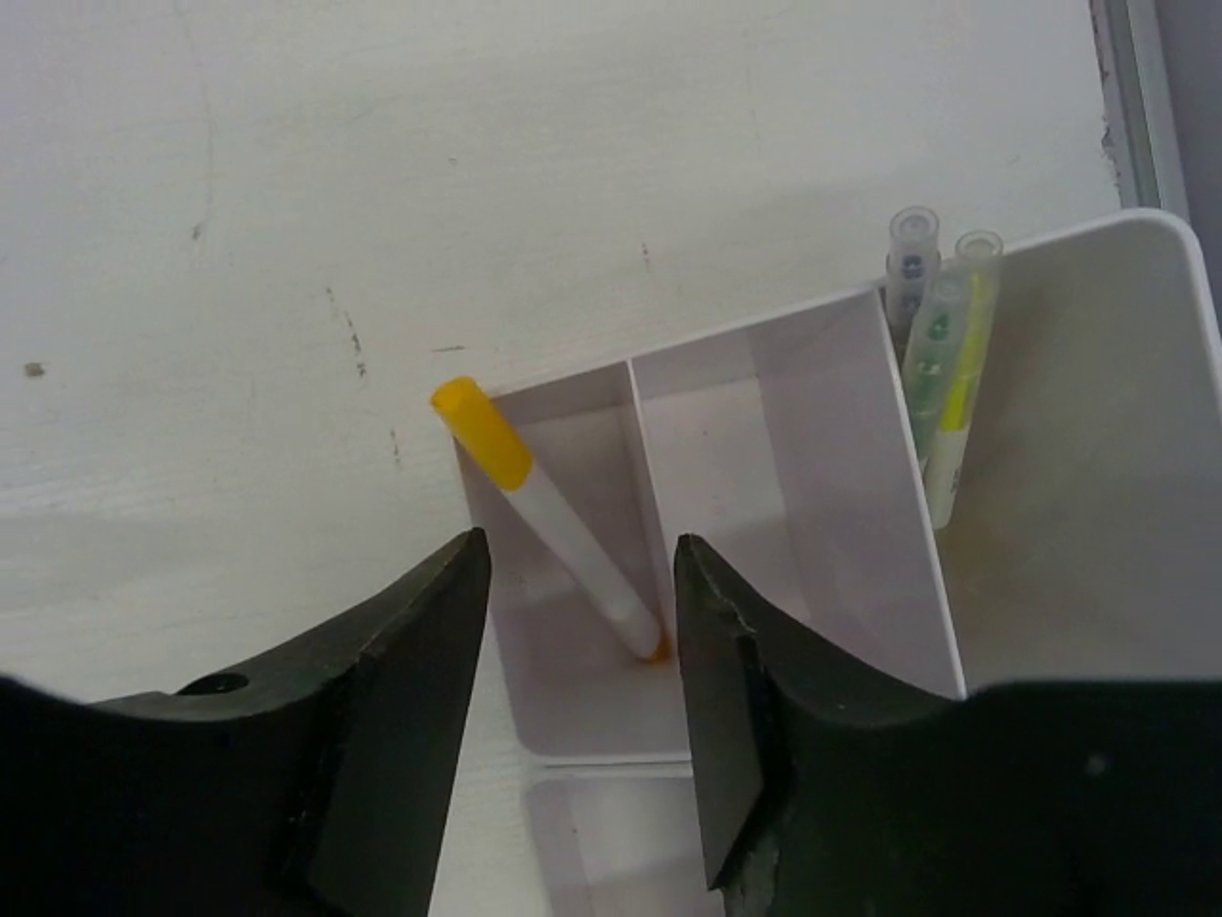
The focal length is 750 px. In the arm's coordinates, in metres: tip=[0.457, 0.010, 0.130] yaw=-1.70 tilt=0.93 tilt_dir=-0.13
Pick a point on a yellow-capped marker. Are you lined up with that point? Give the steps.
Yellow-capped marker: pixel (556, 522)
Spot straight below the gripper: (587, 537)
Error right in the image ~ -0.008 m
Error up in the image ~ 0.005 m
Image right, in the arm's axes = (cos(yaw), sin(yaw)) = (cos(-1.70), sin(-1.70)) = (-0.129, -0.992)
Image up, in the arm's axes = (-sin(yaw), cos(yaw)) = (0.992, -0.129)
Move = error right * image right + error up * image up = -0.008 * (-0.129, -0.992) + 0.005 * (0.992, -0.129) = (0.006, 0.007) m
Target = tip + move = (0.457, 0.010) + (0.006, 0.007) = (0.463, 0.017) m
Distance to move = sqrt(0.006**2 + 0.007**2) = 0.009 m
Lined up (within 0.02 m)? 0.009 < 0.02, so yes
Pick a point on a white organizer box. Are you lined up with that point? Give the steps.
White organizer box: pixel (841, 325)
Spot straight below the gripper: (587, 537)
Error right in the image ~ 0.058 m
Error up in the image ~ 0.050 m
Image right, in the arm's axes = (cos(yaw), sin(yaw)) = (cos(-1.70), sin(-1.70)) = (-0.129, -0.992)
Image up, in the arm's axes = (-sin(yaw), cos(yaw)) = (0.992, -0.129)
Move = error right * image right + error up * image up = 0.058 * (-0.129, -0.992) + 0.050 * (0.992, -0.129) = (0.042, -0.064) m
Target = tip + move = (0.457, 0.010) + (0.042, -0.064) = (0.499, -0.054) m
Distance to move = sqrt(0.042**2 + (-0.064)**2) = 0.077 m
Lined up (within 0.02 m)? 0.077 >= 0.02, so no
